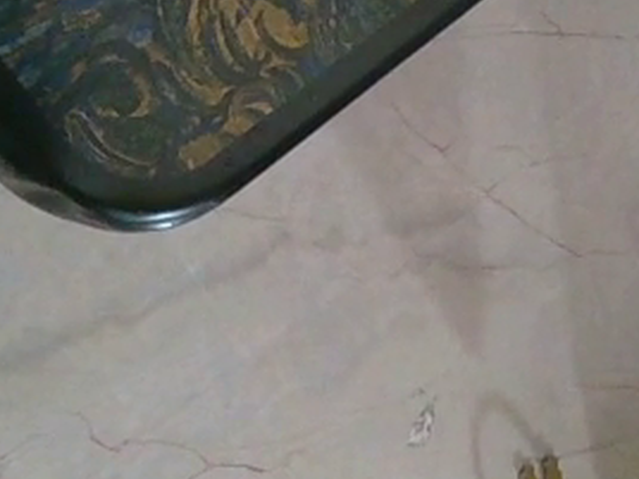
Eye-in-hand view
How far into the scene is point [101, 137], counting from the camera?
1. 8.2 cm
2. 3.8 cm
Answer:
1. 8.2 cm
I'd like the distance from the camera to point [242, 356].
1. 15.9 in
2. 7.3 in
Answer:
2. 7.3 in
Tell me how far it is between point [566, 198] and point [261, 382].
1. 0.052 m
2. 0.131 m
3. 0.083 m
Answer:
3. 0.083 m
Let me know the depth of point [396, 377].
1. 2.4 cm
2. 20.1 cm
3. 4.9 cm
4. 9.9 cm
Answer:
2. 20.1 cm
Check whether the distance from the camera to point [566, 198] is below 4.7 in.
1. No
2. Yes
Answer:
1. No
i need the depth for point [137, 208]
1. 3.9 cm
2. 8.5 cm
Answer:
2. 8.5 cm
